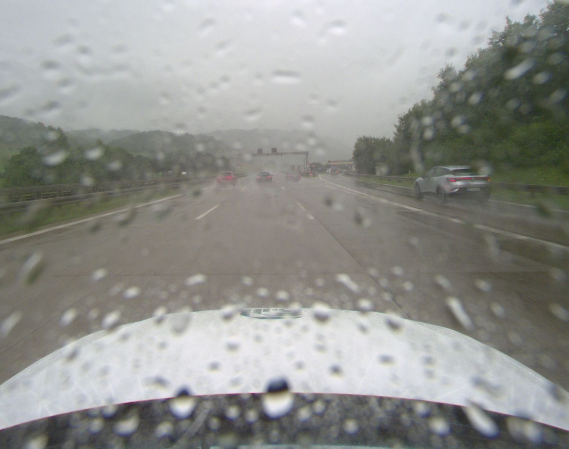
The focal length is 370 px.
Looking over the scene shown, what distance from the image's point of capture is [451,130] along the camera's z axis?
137 ft

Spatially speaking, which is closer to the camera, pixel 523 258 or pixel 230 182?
pixel 523 258

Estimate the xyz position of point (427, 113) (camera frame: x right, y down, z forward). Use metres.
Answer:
(18.01, -14.09, 46.38)

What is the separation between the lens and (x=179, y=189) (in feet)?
99.5

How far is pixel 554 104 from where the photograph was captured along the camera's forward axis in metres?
34.2

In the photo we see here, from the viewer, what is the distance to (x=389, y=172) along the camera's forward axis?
57207 mm

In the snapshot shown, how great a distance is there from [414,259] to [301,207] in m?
9.78

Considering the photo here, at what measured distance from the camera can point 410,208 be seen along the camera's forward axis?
576 inches

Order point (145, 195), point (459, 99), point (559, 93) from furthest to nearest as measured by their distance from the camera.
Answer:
point (459, 99) → point (559, 93) → point (145, 195)

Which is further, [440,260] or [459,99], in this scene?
[459,99]

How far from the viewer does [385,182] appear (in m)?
39.2

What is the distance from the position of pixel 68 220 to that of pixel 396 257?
1107cm

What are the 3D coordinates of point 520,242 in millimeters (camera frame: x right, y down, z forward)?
(4751, 299, 7915)

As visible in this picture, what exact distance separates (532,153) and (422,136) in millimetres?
23649

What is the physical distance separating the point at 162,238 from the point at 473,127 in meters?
36.3

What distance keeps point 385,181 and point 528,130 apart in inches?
660

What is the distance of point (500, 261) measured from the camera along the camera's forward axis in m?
6.47

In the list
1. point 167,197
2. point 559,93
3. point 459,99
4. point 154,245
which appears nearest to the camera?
point 154,245

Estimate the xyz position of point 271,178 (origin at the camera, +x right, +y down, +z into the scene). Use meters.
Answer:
(-1.46, -4.82, 38.02)

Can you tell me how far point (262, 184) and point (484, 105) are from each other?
80.4 ft

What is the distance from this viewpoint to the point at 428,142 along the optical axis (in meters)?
44.8

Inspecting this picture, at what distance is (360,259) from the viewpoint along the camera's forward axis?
267 inches

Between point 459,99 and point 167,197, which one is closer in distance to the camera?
point 167,197
